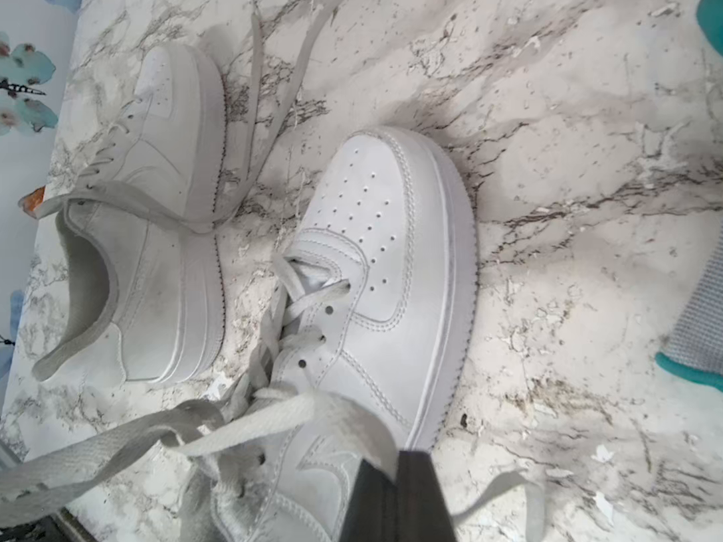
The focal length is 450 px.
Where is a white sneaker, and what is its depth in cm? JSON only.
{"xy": [147, 303], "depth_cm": 31.4}
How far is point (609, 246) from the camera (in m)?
0.208
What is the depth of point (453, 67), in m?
0.272
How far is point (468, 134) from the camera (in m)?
0.260
